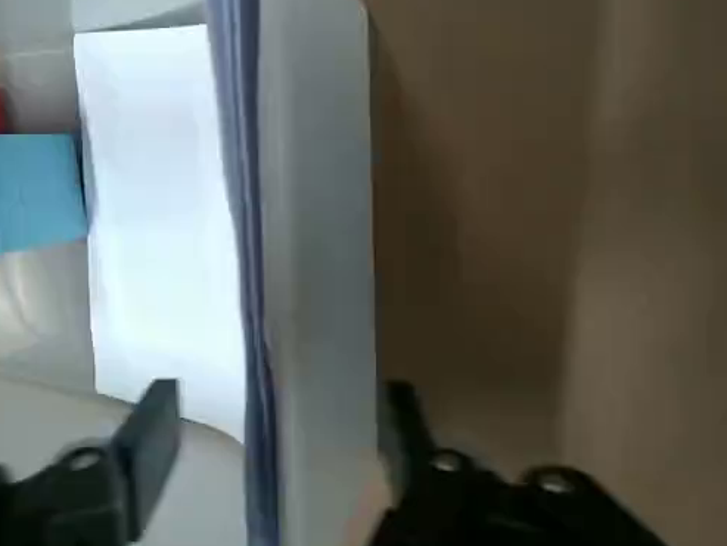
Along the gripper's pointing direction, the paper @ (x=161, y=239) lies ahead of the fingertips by 162 mm.
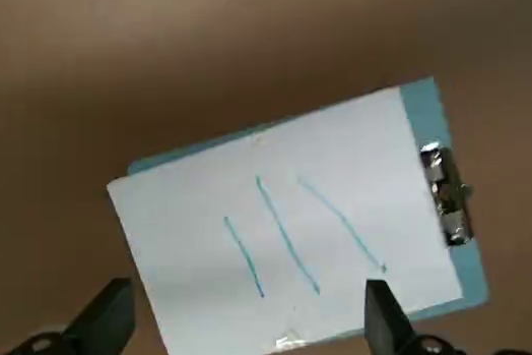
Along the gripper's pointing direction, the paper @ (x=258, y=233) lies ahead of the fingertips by 228 mm.
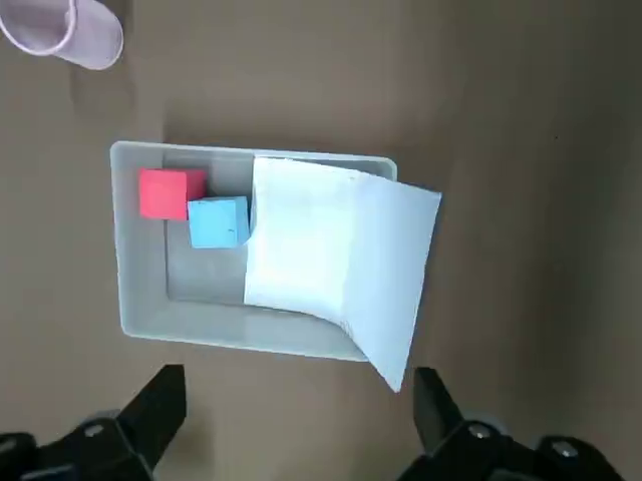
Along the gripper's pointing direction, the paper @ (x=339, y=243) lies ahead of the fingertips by 389 mm.
